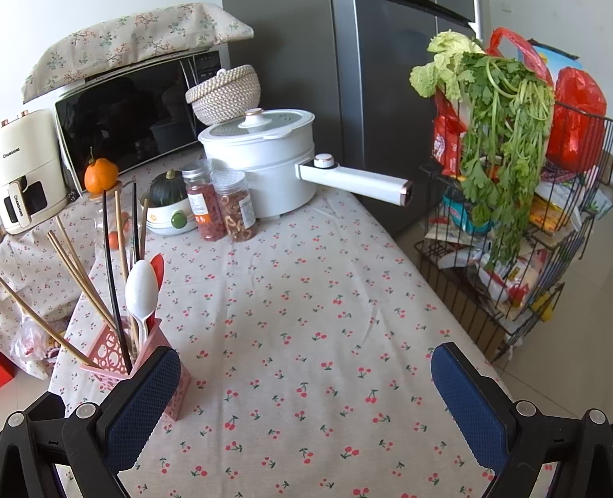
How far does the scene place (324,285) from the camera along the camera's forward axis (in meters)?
0.432

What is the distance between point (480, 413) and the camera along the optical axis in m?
0.067

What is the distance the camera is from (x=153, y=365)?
8.6cm

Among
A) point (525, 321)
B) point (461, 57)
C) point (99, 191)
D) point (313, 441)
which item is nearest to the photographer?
point (313, 441)

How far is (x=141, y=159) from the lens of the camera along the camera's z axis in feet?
2.156

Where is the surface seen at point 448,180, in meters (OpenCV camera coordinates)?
(0.252, -0.124, 0.476)

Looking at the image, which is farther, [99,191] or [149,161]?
[149,161]

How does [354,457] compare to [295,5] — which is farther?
[295,5]

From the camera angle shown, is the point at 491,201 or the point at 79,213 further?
the point at 79,213

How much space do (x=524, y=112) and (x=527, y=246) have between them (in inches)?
9.90

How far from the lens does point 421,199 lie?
1.045 m

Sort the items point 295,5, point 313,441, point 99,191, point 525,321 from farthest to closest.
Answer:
point 295,5
point 99,191
point 525,321
point 313,441

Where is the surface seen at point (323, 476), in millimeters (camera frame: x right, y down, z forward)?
(15, 207, 212)

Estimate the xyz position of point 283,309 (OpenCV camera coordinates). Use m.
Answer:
(-0.031, 0.084, 0.403)

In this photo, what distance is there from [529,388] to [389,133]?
770mm

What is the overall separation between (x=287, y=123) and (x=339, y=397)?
48.0 cm

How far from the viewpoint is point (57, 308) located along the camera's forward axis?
1.899 feet

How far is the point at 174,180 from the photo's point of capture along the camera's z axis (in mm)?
567

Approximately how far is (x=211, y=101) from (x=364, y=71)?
358 mm

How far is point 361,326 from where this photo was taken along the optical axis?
1.193 feet

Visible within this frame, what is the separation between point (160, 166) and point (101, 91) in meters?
0.282

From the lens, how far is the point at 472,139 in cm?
29.2

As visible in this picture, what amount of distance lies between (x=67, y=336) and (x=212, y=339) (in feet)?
0.950
